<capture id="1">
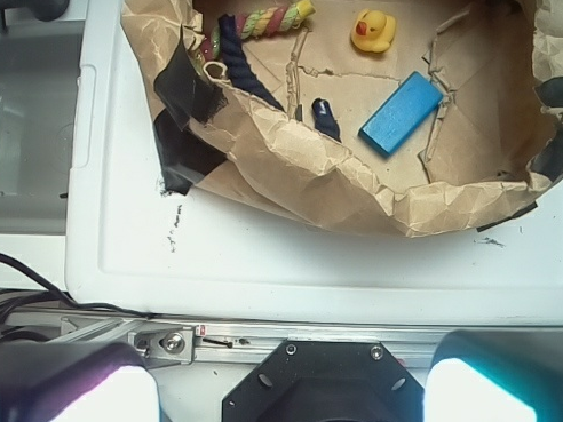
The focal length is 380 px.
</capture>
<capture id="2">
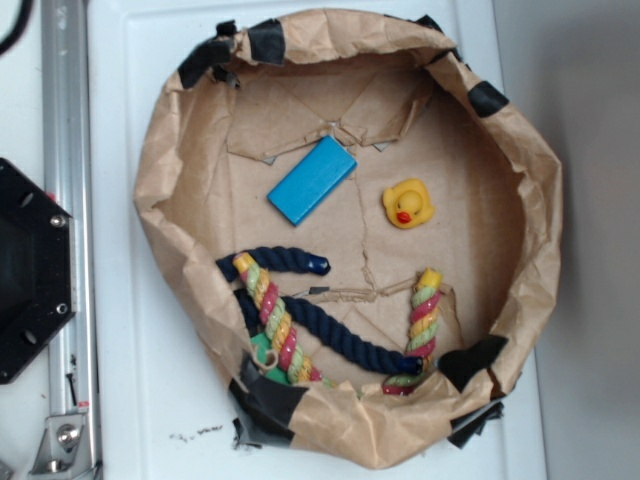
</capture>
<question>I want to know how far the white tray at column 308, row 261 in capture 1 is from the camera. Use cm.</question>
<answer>27.7 cm.</answer>
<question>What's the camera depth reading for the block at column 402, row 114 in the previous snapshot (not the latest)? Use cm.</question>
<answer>28.0 cm.</answer>
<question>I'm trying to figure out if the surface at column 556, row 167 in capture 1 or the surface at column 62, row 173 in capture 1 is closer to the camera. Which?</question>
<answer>The surface at column 556, row 167 in capture 1.</answer>
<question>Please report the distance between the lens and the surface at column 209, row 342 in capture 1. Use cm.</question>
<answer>27.2 cm.</answer>
